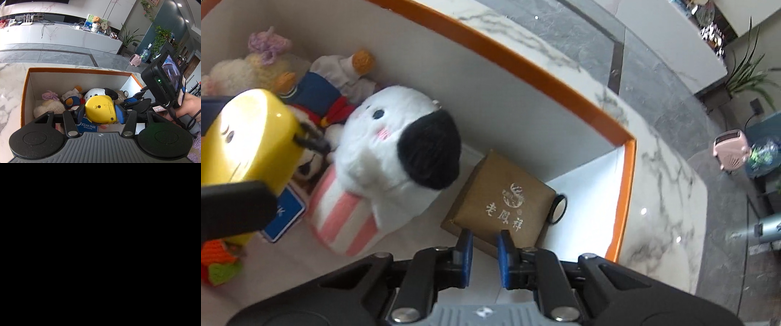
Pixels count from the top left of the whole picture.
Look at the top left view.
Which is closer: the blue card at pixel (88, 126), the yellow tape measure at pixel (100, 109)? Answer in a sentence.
Out of the blue card at pixel (88, 126) and the yellow tape measure at pixel (100, 109), closest to the camera is the yellow tape measure.
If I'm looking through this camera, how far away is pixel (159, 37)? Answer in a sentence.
From where the picture was taken, pixel (159, 37) is about 78.2 inches away.
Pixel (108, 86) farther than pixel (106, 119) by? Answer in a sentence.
Relative to pixel (106, 119), pixel (108, 86) is further back by 6.8 inches.
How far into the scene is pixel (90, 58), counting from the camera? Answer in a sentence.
Judging by eye, pixel (90, 58) is 53.6 inches from the camera.
